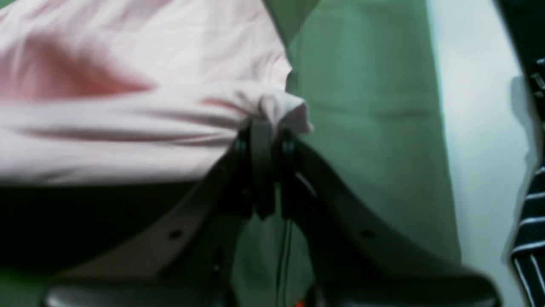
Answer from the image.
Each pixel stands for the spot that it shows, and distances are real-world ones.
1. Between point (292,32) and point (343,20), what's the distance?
My estimate is 6.7 cm.
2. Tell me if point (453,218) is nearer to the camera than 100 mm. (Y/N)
N.
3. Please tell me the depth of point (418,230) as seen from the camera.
Looks like 23.1 cm.
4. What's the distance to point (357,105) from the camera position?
The depth is 26.6 cm.
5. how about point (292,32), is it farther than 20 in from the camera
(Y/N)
N.
